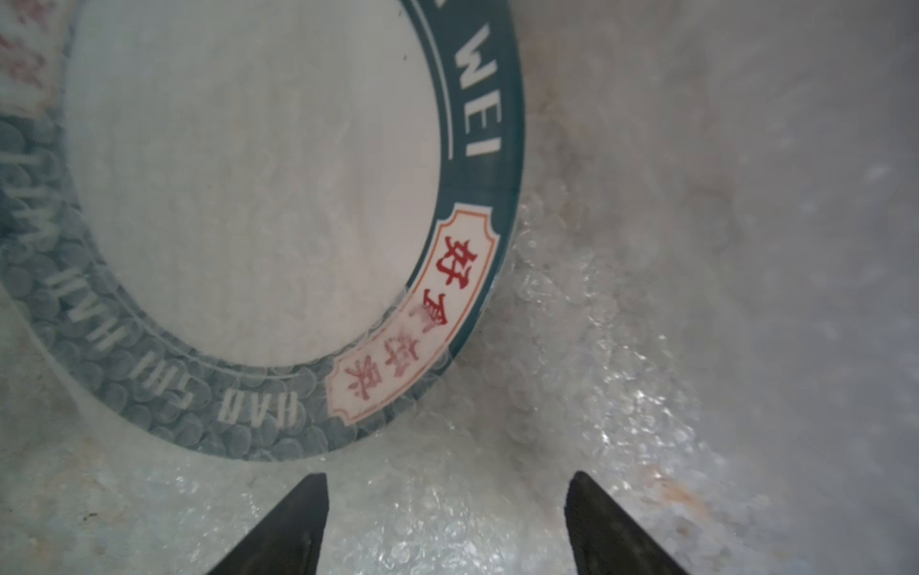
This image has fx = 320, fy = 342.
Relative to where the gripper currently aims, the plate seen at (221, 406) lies 84mm to the left and 1mm up.
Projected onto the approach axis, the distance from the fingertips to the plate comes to 25mm.
